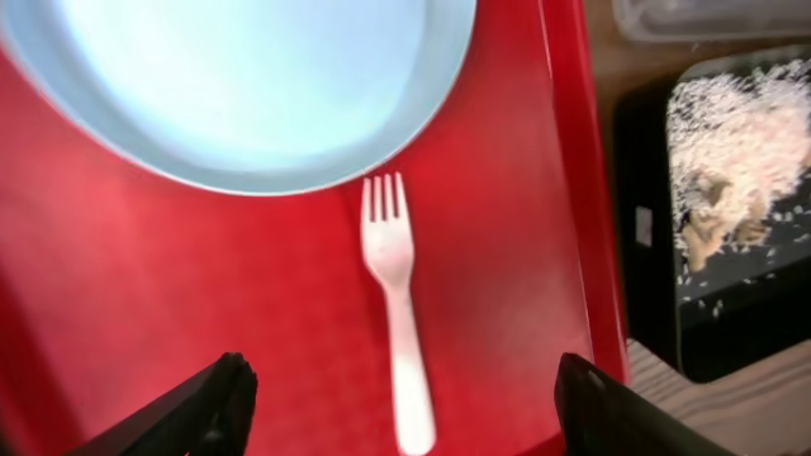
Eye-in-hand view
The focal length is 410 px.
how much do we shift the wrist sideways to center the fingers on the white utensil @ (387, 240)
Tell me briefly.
Probably 0.3 in left.
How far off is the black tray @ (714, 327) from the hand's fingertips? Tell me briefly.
11.5 in in a straight line.
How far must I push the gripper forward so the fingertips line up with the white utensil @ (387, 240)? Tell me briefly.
The white utensil @ (387, 240) is 4.3 in ahead.
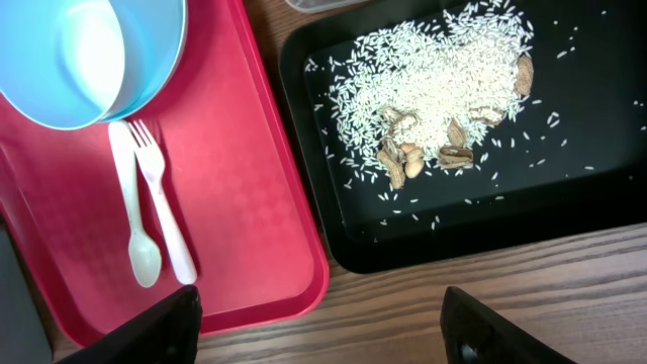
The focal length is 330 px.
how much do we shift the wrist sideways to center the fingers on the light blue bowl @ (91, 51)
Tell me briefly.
Probably 8.0 in left.
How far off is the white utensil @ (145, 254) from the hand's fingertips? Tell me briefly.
10.9 in in a straight line.
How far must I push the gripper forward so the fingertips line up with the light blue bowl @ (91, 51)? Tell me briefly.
The light blue bowl @ (91, 51) is 9.2 in ahead.
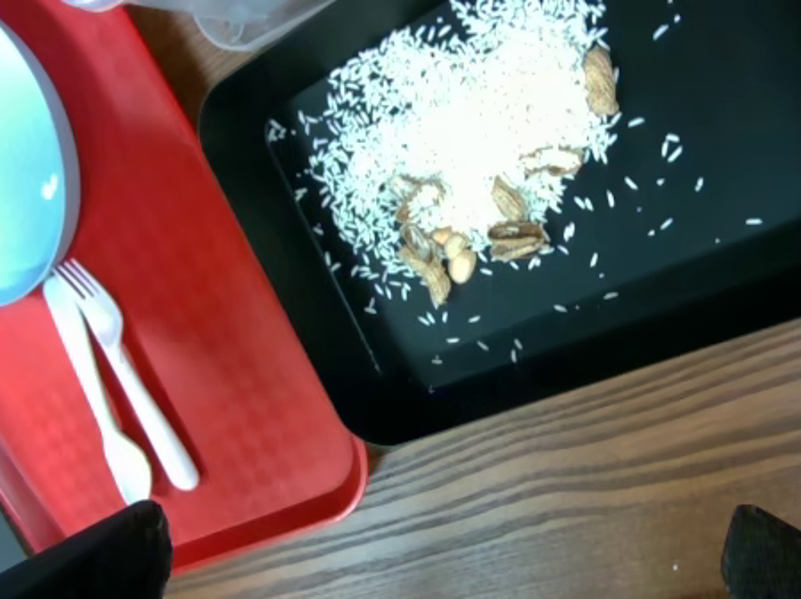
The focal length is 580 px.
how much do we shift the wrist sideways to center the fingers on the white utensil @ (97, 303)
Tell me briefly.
Probably 8.4 in left.
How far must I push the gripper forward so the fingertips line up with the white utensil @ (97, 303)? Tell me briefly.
The white utensil @ (97, 303) is 9.7 in ahead.
